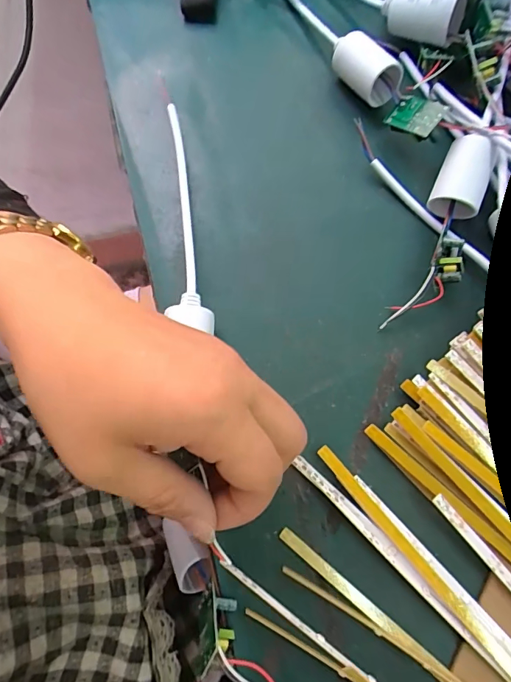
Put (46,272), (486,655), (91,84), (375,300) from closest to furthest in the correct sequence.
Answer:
(46,272)
(486,655)
(375,300)
(91,84)

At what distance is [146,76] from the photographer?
0.988 feet

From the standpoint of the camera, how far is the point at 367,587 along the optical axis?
0.704ft

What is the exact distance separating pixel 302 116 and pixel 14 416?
0.911 feet

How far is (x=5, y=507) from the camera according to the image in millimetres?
239

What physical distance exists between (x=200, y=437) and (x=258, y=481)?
2.9 cm

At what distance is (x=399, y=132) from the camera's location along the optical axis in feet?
0.931

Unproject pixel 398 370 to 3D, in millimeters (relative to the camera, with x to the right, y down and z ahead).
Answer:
(82, 17, 248)

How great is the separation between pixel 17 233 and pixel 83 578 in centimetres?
19.3

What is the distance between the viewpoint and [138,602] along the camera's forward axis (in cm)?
25.9

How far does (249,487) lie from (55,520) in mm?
164

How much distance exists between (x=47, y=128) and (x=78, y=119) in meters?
0.067

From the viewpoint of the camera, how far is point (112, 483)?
15.5 cm

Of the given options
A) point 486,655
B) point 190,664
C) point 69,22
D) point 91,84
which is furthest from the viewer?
point 91,84

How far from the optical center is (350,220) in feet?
0.920

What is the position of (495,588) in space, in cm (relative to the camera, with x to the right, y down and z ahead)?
(11.9, 12.2, 21.4)

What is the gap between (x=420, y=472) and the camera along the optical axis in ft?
0.734

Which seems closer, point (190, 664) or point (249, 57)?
point (190, 664)

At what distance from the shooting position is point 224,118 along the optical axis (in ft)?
0.996

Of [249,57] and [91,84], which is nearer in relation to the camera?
[249,57]

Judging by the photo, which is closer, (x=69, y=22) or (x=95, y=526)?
(x=95, y=526)

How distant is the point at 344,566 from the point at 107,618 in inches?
5.67

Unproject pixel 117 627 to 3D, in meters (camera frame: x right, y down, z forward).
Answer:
(-0.082, 0.169, 0.256)
